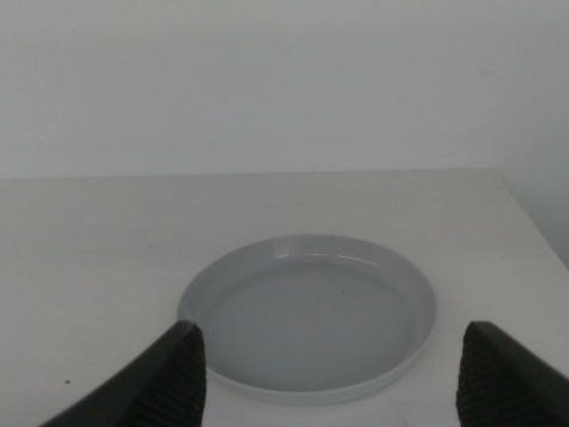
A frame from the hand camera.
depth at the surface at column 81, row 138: 66 centimeters
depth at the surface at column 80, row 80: 63 centimeters
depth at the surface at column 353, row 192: 60 centimeters
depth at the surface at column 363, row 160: 65 centimeters
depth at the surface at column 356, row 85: 61 centimeters
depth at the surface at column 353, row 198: 58 centimeters
